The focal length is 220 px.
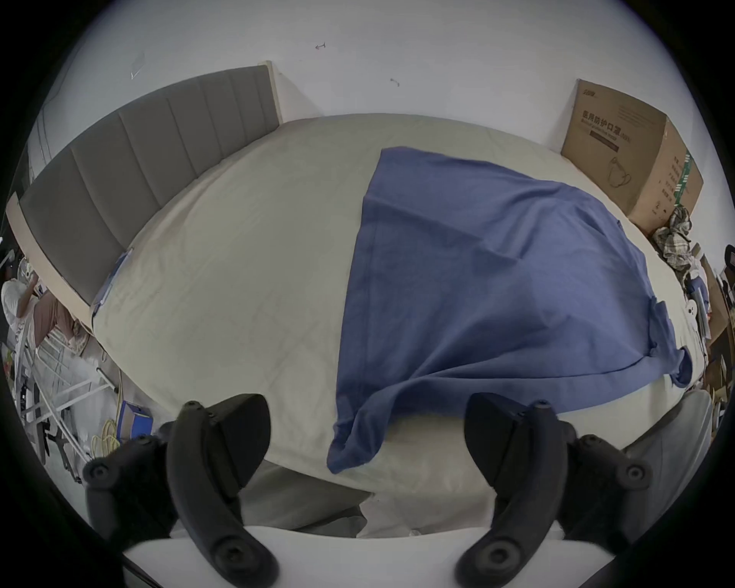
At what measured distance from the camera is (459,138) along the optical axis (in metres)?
0.51

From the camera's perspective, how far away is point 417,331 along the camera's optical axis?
0.17 meters

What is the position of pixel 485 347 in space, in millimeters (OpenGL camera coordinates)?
(93, -41, -152)

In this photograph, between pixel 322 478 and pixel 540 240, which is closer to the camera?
pixel 322 478

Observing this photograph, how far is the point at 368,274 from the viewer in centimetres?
20.3

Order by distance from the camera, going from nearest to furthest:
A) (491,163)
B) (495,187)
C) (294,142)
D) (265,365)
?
(265,365), (495,187), (491,163), (294,142)

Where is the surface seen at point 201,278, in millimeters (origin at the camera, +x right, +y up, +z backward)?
(-203, 20, -213)

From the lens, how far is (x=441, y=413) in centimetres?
13.2

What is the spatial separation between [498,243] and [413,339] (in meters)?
0.16

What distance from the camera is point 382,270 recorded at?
0.20 m

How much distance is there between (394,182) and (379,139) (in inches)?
11.07

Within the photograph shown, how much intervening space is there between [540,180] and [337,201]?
0.45 metres

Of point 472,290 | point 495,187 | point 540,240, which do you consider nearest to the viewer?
point 472,290

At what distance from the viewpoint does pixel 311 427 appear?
0.13 meters

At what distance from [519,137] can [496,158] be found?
663 mm

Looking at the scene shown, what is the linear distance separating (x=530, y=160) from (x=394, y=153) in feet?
1.52

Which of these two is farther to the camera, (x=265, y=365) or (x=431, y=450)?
(x=265, y=365)

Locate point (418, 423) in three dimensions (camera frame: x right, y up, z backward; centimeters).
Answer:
(3.5, -8.9, -13.1)

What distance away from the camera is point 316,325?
0.17 m

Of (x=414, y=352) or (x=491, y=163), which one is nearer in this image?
(x=414, y=352)

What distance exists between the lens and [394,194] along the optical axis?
0.945ft

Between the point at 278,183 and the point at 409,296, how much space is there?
321mm

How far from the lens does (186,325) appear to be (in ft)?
0.57
